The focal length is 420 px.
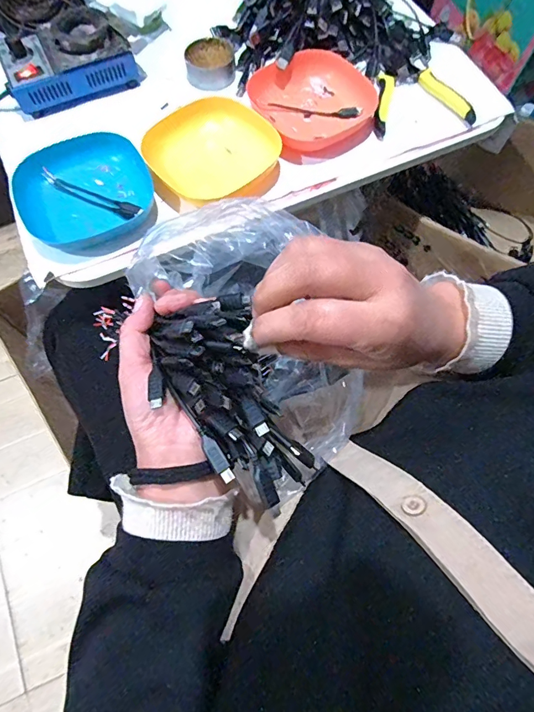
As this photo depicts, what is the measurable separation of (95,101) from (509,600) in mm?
637

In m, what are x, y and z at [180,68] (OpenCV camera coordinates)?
(-0.113, -0.377, 0.549)

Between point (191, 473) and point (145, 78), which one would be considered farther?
point (145, 78)

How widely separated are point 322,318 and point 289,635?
19.6 cm

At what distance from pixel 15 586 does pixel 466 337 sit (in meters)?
0.921

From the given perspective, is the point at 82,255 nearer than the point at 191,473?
No

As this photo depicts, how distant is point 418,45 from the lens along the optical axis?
54.8cm

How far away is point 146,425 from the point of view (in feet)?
0.867

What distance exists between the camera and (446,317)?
0.867ft

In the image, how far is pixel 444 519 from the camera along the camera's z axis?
0.202 metres

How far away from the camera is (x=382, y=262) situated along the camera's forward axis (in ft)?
0.707

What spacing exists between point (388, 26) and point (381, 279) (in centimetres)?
52.3

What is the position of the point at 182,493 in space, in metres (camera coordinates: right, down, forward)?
(-0.052, 0.084, 0.256)

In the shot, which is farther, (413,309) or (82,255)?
(82,255)

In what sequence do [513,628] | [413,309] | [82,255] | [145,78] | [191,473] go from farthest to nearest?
[145,78]
[82,255]
[191,473]
[413,309]
[513,628]

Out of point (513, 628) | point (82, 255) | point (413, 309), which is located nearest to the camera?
point (513, 628)

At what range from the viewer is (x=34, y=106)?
0.504 meters

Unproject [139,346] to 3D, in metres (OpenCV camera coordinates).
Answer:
(-0.084, -0.006, 0.277)

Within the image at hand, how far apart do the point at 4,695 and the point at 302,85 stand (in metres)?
1.081

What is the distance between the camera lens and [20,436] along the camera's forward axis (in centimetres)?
90.2

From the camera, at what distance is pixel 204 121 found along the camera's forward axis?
0.479 meters

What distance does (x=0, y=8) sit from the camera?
0.549 meters

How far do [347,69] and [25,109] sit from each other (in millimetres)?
393
